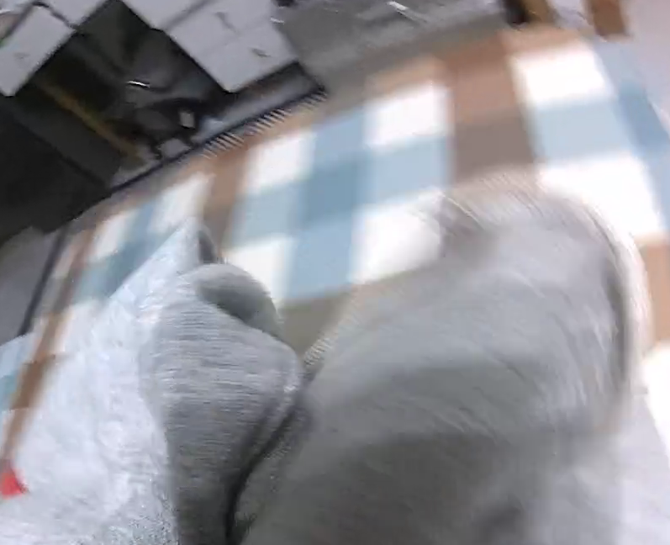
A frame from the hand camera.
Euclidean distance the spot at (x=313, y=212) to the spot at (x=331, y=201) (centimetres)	1.5
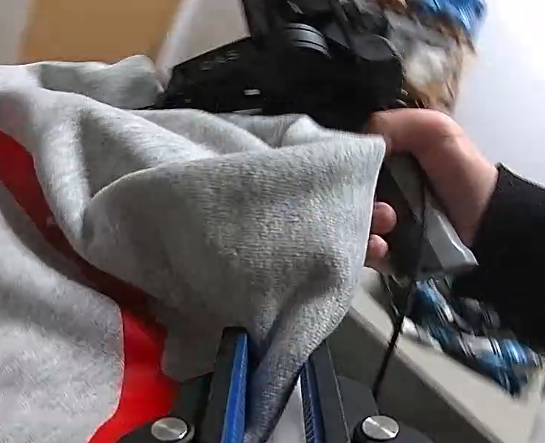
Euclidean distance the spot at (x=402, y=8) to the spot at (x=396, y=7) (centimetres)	1.8
